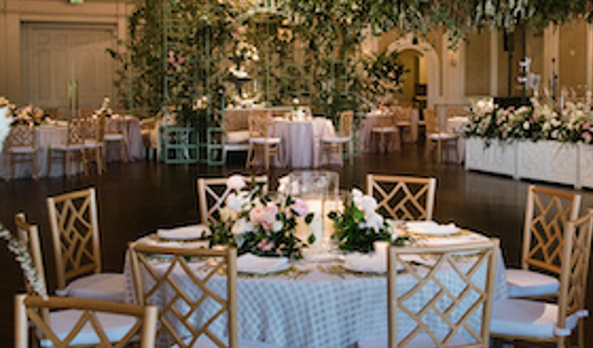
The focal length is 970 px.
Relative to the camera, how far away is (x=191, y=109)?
15.8 meters

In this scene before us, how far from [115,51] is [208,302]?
15.4 m

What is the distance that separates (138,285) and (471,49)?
1712cm

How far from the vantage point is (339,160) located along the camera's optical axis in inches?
630

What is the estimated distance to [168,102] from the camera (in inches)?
623

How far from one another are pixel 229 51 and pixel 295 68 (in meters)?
1.62

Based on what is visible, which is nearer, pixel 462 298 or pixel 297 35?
pixel 462 298

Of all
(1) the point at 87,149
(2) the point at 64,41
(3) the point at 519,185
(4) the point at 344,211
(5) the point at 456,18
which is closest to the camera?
(4) the point at 344,211

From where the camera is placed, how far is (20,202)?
36.9 ft

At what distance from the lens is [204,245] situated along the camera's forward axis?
13.9ft

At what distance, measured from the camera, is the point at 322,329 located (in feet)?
12.3

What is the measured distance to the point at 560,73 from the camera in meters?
18.0

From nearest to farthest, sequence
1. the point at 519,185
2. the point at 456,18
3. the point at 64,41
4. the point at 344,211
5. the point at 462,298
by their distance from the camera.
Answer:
the point at 462,298 → the point at 344,211 → the point at 456,18 → the point at 519,185 → the point at 64,41

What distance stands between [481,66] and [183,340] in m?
17.1

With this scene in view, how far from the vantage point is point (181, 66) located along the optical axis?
1565 centimetres

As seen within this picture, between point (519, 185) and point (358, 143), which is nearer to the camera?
point (519, 185)

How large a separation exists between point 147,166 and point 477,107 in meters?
5.23

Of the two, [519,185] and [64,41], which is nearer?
[519,185]

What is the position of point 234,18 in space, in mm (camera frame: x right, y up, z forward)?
(-973, 2457, 15497)

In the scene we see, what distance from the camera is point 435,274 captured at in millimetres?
3652

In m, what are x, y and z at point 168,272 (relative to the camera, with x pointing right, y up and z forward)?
(-0.46, -0.35, 3.55)

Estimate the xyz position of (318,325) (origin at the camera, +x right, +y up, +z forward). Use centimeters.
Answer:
(9, -58, 374)

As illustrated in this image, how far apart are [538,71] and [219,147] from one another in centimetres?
669
